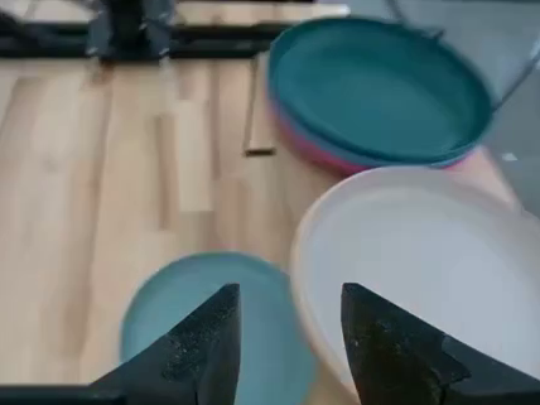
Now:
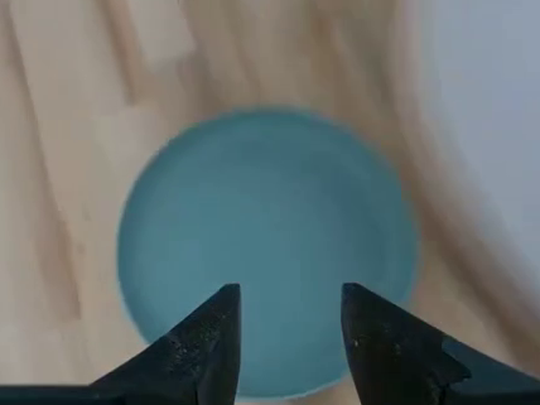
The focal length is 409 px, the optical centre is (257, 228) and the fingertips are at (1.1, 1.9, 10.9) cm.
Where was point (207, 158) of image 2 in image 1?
[199, 276]
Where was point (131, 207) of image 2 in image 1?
[140, 297]
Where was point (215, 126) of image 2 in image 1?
[209, 257]
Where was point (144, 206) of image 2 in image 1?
[149, 299]
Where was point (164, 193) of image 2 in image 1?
[165, 292]
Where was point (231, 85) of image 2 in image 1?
[227, 236]
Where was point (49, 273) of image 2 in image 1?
[69, 323]
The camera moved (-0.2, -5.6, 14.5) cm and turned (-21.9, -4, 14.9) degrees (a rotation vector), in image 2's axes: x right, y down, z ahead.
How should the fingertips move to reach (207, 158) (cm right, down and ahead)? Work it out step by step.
In image 1: (199, 276)
Lens distortion: small
With the camera's turn undone = (199, 276) rotated by (21.9, 4, -14.9) degrees = (221, 129)
Disparity in y = 129 - 158 = -29 px
Pixels from centre = 129 - 228 = -99 px
Depth = (focal length * move down - pixels from centre * move ahead) / disparity = (409 * (-5.6) - (-99) * 14.5) / (-29) = (-2290.4 - (-1435.5)) / (-29) = -854.9 / (-29) = 29.5 cm
Right of the camera = (x - centre x) * depth / focal length = (207 - 257) * 29.5 / 409 = -3.6 cm
Down from the camera = (y - centre y) * depth / focal length = (158 - 228) * 29.5 / 409 = -5.0 cm
From the fingertips = (right, down, depth) - fingertips = (-3.6, -5.0, 29.5) - (1.1, 1.9, 10.9) = (-4.7, -6.9, 18.6) cm
If I closed now, would that point be between the fingertips? no
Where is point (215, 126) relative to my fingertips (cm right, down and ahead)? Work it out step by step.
In image 1: (209, 257)
Lens distortion: small
With the camera's turn undone = (209, 257) rotated by (21.9, 4, -14.9) degrees = (225, 107)
Disparity in y = 107 - 126 = -19 px
Pixels from centre = 107 - 228 = -121 px
Depth = (focal length * move down - pixels from centre * move ahead) / disparity = (409 * (-5.6) - (-121) * 14.5) / (-19) = (-2290.4 - (-1754.5)) / (-19) = -535.9 / (-19) = 28.2 cm
Right of the camera = (x - centre x) * depth / focal length = (215 - 257) * 28.2 / 409 = -2.9 cm
Down from the camera = (y - centre y) * depth / focal length = (126 - 228) * 28.2 / 409 = -7.0 cm
From the fingertips = (right, down, depth) - fingertips = (-2.9, -7.0, 28.2) - (1.1, 1.9, 10.9) = (-4.0, -8.9, 17.3) cm
If I closed now, would that point be between the fingertips? no
